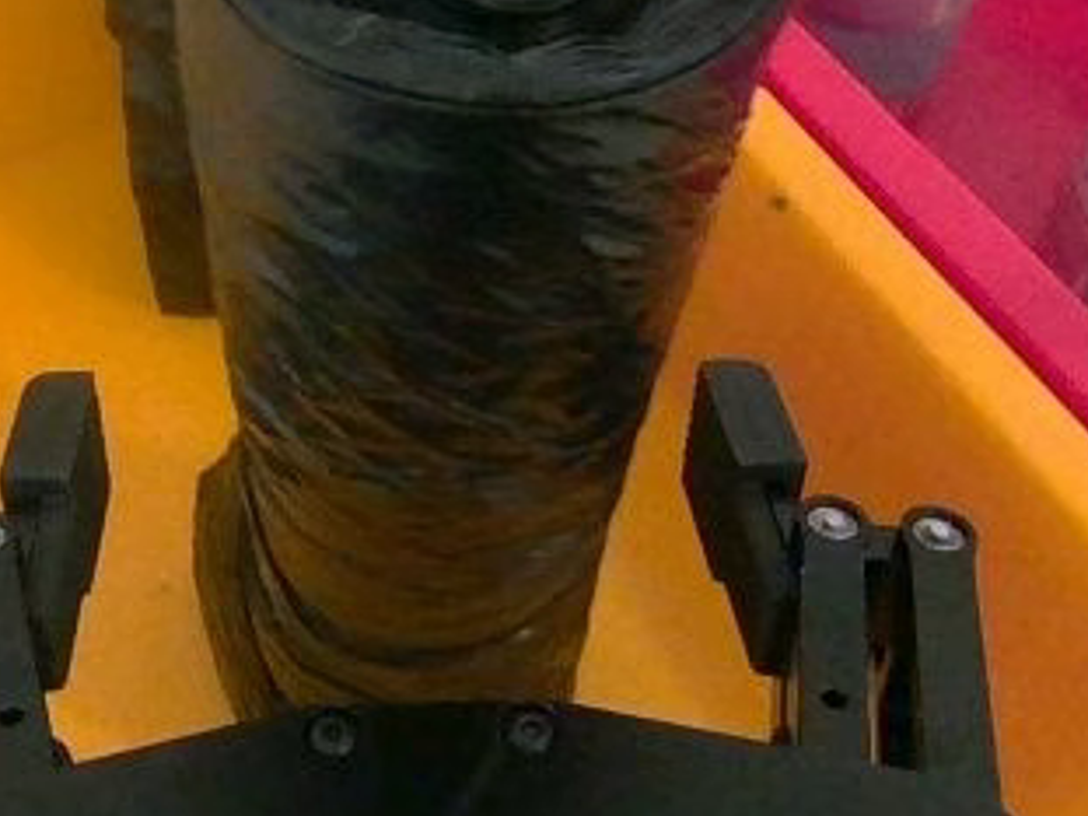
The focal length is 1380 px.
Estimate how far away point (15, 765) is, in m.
0.125
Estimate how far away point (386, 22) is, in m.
0.084
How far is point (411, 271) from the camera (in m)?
0.094
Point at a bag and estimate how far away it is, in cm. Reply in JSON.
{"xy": [481, 131], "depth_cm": 8.2}
